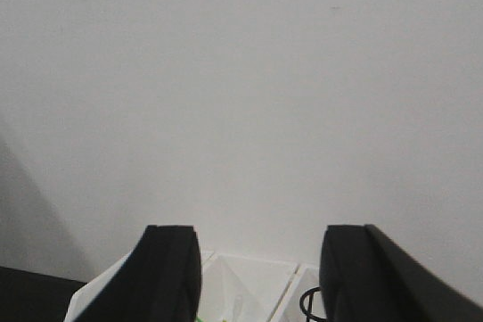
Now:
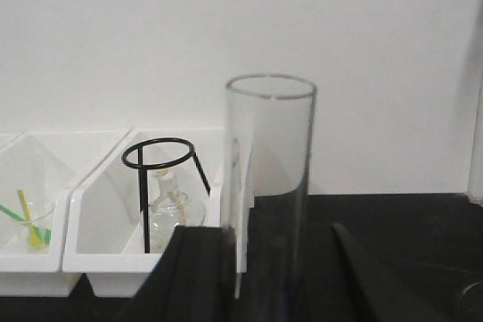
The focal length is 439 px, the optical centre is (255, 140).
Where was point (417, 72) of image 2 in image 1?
out of view
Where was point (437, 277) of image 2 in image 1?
out of view
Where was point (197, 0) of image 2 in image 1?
[368, 173]
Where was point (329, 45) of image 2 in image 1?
out of view
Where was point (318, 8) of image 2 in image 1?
[478, 191]
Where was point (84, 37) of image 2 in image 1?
[273, 189]
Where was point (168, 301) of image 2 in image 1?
on the gripper
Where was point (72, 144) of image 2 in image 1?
[251, 269]
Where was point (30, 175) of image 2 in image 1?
[218, 290]
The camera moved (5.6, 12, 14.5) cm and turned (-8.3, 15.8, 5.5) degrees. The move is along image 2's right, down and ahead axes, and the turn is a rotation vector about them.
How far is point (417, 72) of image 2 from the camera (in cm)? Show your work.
Same point in image 1: out of view, so can't triangulate
Depth ≈ 57.5 cm
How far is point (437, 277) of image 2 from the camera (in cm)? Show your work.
Same point in image 1: out of view, so can't triangulate
Depth ≈ 47.5 cm
